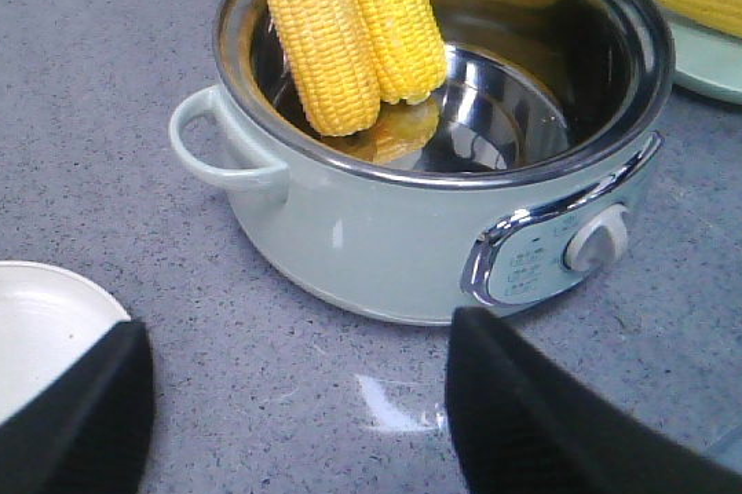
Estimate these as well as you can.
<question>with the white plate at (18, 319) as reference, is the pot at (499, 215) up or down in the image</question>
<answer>up</answer>
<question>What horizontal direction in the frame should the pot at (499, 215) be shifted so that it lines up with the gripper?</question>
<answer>left</answer>
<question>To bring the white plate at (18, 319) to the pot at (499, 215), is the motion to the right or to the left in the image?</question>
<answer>right</answer>
